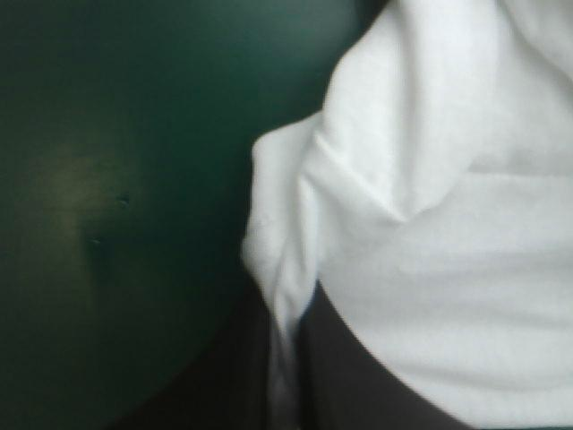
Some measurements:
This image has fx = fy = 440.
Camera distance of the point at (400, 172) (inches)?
4.5 in.

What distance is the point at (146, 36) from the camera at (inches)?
4.1 in.

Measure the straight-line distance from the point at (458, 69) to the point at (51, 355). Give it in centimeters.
13.3 cm.

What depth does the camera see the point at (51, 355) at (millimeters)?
126 mm.

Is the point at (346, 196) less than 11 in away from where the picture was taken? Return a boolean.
True

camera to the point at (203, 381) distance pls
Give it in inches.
2.8 in.

